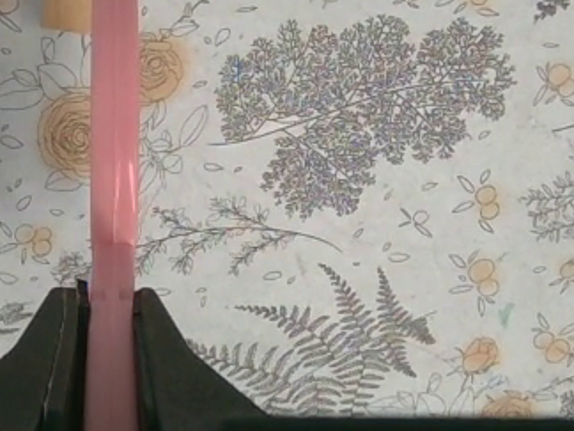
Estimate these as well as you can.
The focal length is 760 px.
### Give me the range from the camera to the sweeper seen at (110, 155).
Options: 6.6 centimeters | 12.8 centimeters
12.8 centimeters

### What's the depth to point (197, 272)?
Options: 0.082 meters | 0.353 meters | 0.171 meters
0.353 meters

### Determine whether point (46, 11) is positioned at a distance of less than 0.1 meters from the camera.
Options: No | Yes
No

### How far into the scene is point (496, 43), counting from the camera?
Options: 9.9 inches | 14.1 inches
14.1 inches

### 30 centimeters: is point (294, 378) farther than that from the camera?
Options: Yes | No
Yes

